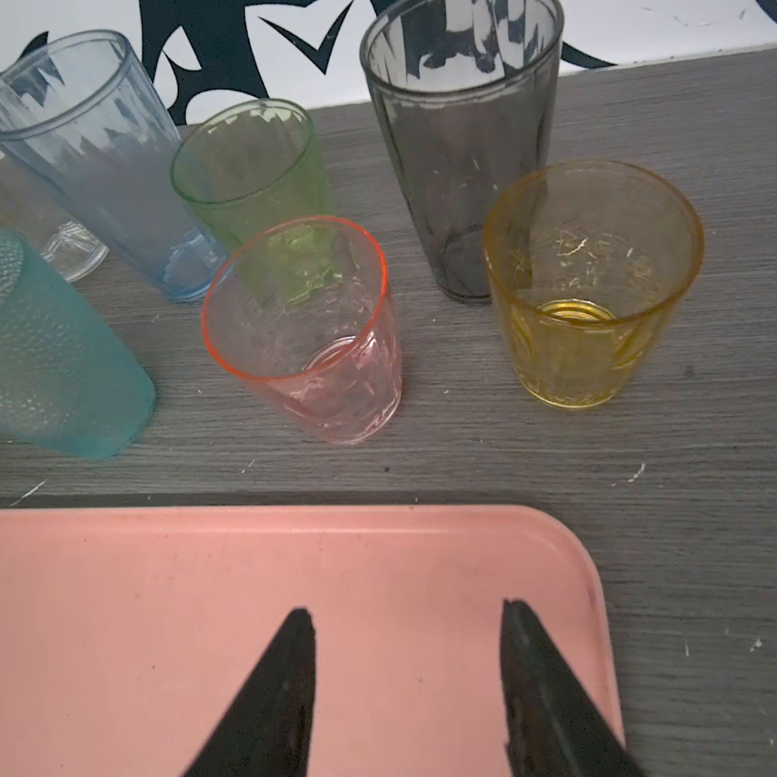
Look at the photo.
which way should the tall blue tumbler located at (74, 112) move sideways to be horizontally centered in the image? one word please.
right

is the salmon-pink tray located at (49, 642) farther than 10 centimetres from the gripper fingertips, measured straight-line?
yes

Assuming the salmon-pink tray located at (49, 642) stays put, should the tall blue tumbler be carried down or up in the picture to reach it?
down

